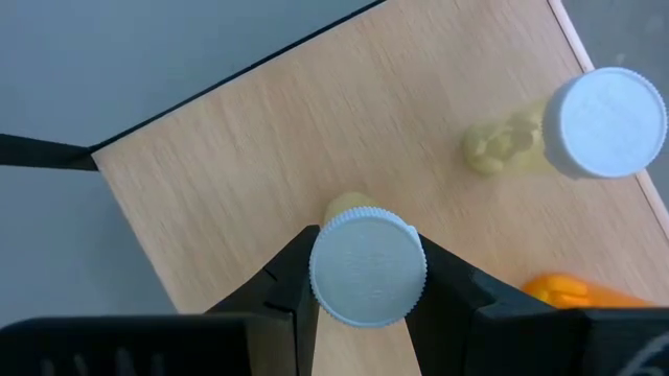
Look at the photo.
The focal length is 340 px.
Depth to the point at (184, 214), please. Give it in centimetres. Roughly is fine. 14 centimetres
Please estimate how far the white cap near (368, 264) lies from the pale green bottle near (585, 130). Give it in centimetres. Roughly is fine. 6 centimetres
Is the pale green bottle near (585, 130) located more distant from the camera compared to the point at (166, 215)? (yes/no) no
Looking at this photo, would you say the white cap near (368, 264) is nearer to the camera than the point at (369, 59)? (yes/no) yes
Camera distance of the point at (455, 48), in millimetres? 139 millimetres
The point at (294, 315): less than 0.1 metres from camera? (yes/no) yes
